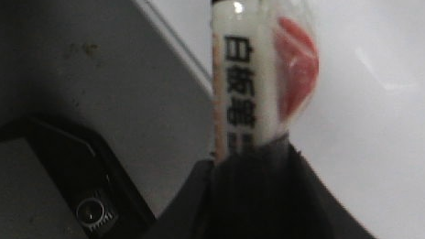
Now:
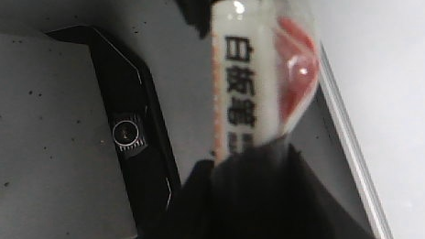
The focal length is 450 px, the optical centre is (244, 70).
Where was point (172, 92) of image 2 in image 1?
[132, 151]
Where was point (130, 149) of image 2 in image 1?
[101, 226]
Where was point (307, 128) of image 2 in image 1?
hidden
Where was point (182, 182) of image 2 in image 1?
hidden
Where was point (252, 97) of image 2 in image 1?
moved
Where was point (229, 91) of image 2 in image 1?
moved
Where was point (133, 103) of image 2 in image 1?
[91, 178]
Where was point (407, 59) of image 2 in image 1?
hidden
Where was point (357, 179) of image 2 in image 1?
hidden
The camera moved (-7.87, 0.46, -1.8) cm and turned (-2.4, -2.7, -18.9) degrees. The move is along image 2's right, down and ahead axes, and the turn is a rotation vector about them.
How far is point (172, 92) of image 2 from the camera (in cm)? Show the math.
In image 1: (132, 151)
Lens distortion: small
Corrected for the turn = (132, 151) rotated by (2.4, 2.7, 18.9) degrees = (138, 95)
Shift in x = 138 − 172 = -34 px
Pixels from centre = 138 − 244 = -106 px
Depth = (focal length × move right − pixels from centre × move ahead) ÷ shift = (450 × (-7.87) − (-106) × (-1.8)) ÷ (-34) = (-3541.5 − 190.8) ÷ (-34) = -3732.3 ÷ (-34) = 109.8 cm
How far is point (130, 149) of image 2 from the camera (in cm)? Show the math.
In image 1: (101, 226)
Lens distortion: small
Corrected for the turn = (101, 226) rotated by (2.4, 2.7, 18.9) degrees = (87, 154)
Shift in x = 87 − 130 = -43 px
Pixels from centre = 87 − 244 = -157 px
Depth = (focal length × move right − pixels from centre × move ahead) ÷ shift = (450 × (-7.87) − (-157) × (-1.8)) ÷ (-43) = (-3541.5 − 282.6) ÷ (-43) = -3824.1 ÷ (-43) = 88.9 cm
